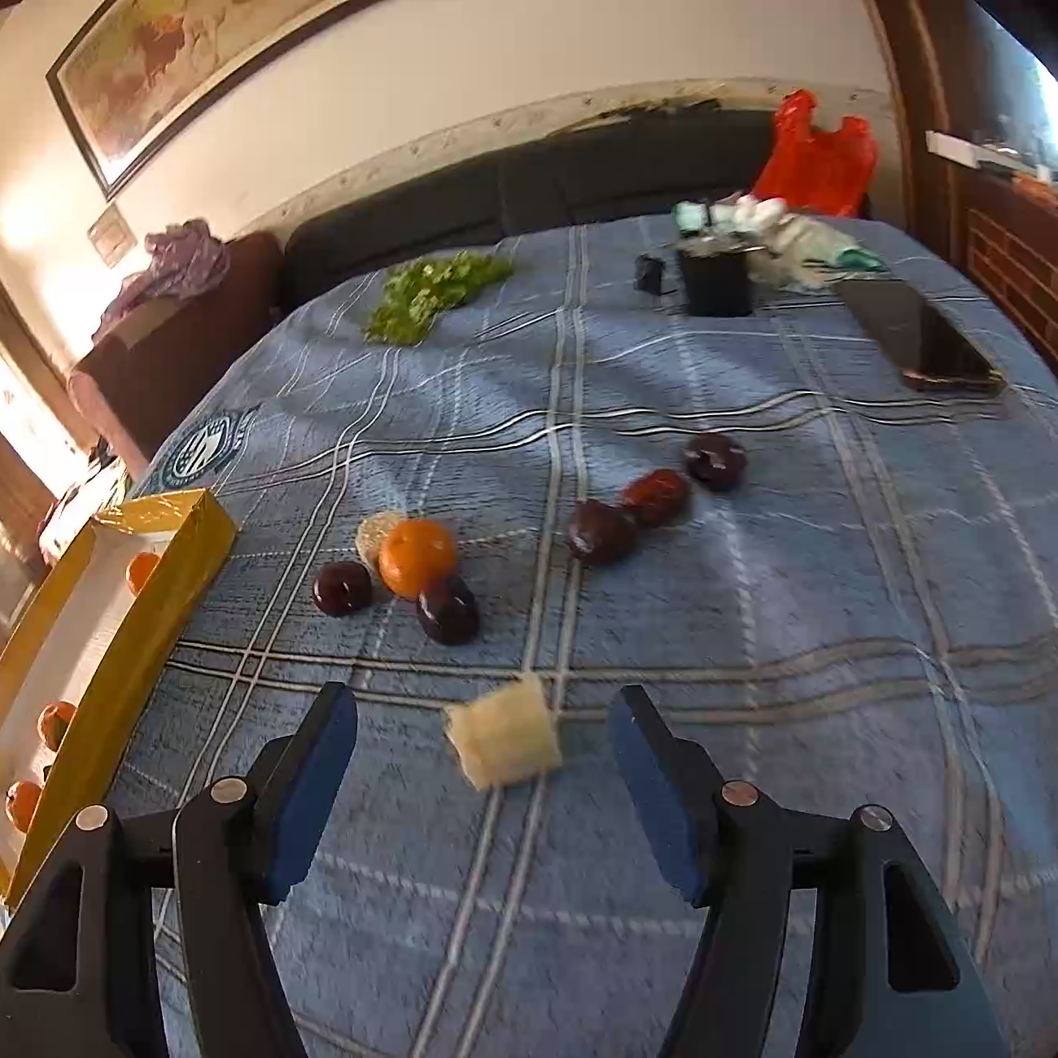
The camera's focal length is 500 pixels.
If the robot shifts sideways to the camera's right, does it go away from or toward the black cup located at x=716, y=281?
=> Toward.
To wedge a folded napkin into the gap between the black cup and the dark oval fruit located at x=341, y=589, which side of the dark oval fruit located at x=341, y=589 should it go against, from the camera's view: right or left?
=> Right.
